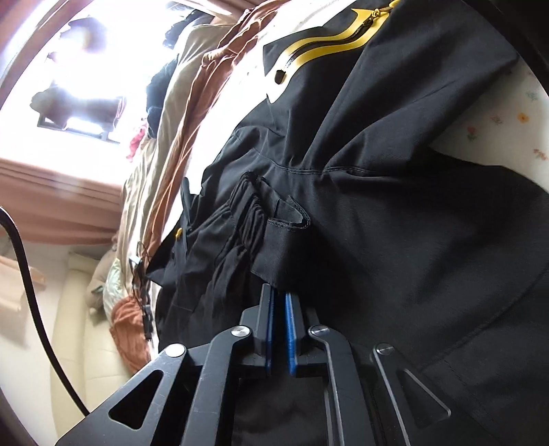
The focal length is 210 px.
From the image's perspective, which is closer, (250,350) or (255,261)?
(250,350)

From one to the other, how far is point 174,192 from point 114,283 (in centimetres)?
67.2

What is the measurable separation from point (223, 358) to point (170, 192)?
1.721ft

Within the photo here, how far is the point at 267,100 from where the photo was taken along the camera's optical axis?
0.189 metres

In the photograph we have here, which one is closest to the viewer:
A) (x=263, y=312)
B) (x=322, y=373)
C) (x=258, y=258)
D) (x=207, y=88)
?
(x=322, y=373)

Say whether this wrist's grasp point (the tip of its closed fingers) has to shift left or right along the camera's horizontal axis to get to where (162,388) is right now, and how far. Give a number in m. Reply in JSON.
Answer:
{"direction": "left", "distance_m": 0.036}

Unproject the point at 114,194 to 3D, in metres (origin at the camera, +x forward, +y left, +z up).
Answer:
(1.050, 1.044, 0.274)

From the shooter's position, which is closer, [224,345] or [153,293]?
[224,345]

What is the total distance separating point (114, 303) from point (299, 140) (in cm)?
104.5

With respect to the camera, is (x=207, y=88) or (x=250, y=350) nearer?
(x=250, y=350)

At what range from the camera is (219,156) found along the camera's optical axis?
24.8cm

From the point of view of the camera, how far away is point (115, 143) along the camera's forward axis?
1.539 metres

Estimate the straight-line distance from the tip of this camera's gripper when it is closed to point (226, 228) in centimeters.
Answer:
7.0

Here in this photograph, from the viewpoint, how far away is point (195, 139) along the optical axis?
0.435m

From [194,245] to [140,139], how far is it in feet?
4.499

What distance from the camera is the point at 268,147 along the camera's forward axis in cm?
17.1

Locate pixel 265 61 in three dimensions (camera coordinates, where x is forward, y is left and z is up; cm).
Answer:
(17.0, 1.3, 18.8)

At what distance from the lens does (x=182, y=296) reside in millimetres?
247

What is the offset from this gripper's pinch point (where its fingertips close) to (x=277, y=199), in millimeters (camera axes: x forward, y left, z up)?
(5, 1, 60)

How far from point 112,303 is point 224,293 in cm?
99.7

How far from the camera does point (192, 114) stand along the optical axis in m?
0.483

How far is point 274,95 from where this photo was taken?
0.164 metres

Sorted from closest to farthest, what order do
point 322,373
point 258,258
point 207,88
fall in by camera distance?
point 322,373, point 258,258, point 207,88

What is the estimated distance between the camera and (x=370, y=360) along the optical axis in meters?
0.063

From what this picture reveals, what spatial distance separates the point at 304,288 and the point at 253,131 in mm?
167

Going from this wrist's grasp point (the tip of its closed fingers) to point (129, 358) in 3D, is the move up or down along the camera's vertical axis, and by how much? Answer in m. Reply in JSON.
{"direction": "down", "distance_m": 0.505}

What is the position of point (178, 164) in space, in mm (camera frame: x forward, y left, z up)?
(505, 265, 194)
